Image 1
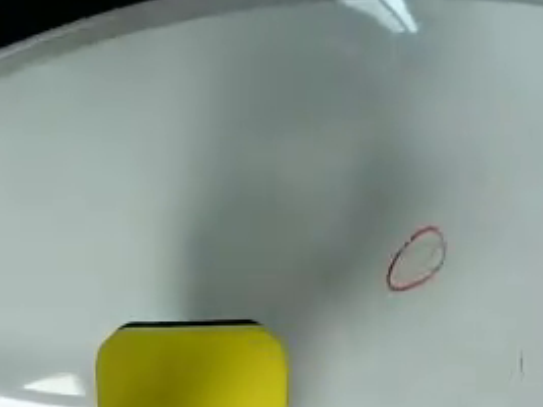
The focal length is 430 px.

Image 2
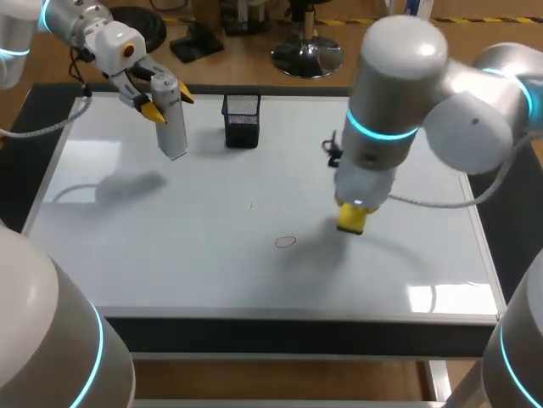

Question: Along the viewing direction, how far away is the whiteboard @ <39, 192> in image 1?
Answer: 17.3 centimetres.

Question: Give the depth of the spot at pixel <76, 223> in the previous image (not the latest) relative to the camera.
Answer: 17.6 centimetres.

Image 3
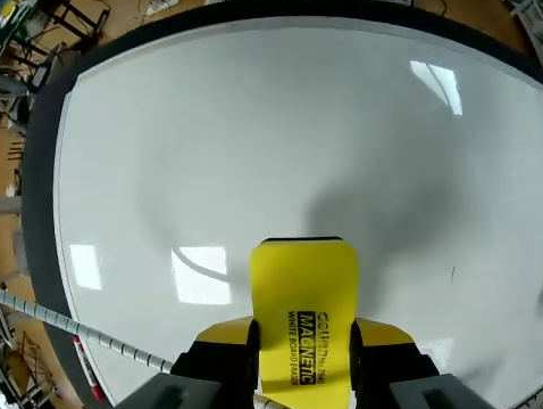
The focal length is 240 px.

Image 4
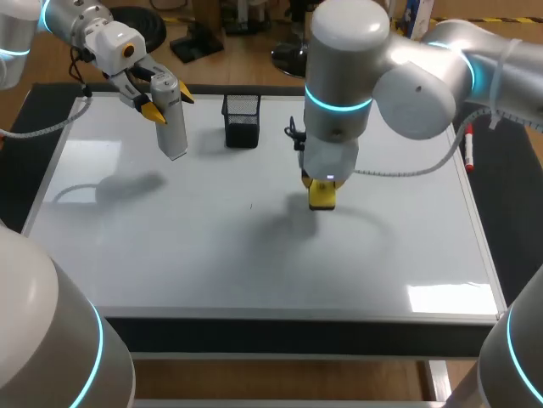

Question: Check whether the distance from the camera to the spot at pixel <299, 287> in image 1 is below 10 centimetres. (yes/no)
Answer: No.

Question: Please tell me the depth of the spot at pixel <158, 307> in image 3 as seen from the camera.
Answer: 19.8 centimetres.

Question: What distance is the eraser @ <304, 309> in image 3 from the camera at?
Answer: 9.2 centimetres.

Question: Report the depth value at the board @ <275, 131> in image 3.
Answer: 18.1 centimetres.

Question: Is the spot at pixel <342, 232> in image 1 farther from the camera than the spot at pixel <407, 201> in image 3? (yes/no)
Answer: Yes.

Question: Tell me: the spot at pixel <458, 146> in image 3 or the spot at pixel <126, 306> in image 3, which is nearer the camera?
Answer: The spot at pixel <458, 146> in image 3.

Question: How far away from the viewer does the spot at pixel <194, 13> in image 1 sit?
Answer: 19.8 centimetres.

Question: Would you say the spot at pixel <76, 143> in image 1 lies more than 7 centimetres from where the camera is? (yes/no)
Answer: Yes.

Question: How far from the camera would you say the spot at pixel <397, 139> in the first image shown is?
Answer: 21.6 centimetres.

